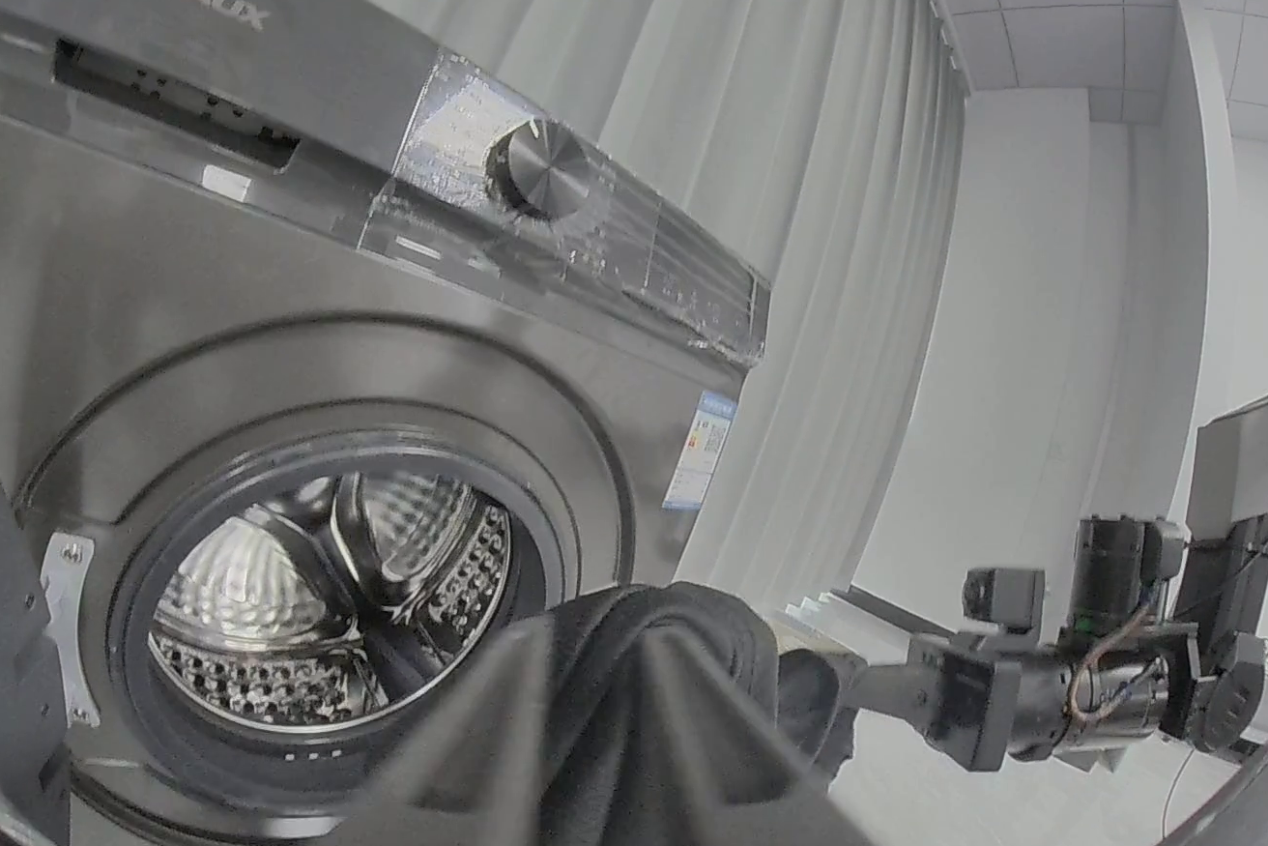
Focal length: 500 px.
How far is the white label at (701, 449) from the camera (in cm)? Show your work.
True span ≈ 11.7 cm
Endpoints: (680, 510), (721, 396)
Span in pixels = √((721 - 680)² + (510 - 396)²) = 121 px
Distance from the camera = focal length × true span / span in pixels = 500 × 11.7 / 121 = 48.3 cm
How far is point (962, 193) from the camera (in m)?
2.229
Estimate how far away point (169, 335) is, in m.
0.195
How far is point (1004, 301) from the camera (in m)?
1.991
